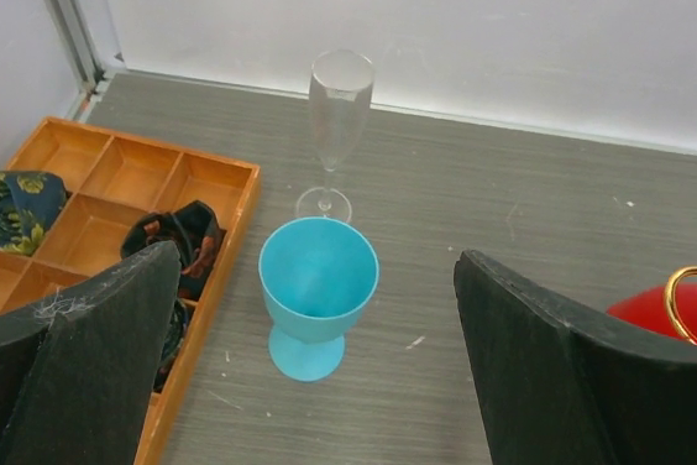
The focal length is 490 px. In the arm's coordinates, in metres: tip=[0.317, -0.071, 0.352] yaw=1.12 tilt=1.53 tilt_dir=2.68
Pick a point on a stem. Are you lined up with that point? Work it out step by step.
Stem: pixel (324, 203)
Spot straight below the gripper: (283, 455)
Gap right in the image: about 0.035 m
Gap up in the image: about 0.269 m
Image right, in the arm's axes = (cos(yaw), sin(yaw)) = (cos(1.12), sin(1.12)) = (0.436, 0.900)
Image up, in the arm's axes = (-sin(yaw), cos(yaw)) = (-0.900, 0.436)
Move = gap right * image right + gap up * image up = 0.035 * (0.436, 0.900) + 0.269 * (-0.900, 0.436) = (-0.227, 0.149) m
Goal = tip + move = (0.317, -0.071) + (-0.227, 0.149) = (0.090, 0.078) m
Length of the move = sqrt((-0.227)^2 + 0.149^2) = 0.272 m
Lined up (within 0.02 m)? 0.272 >= 0.02, so no
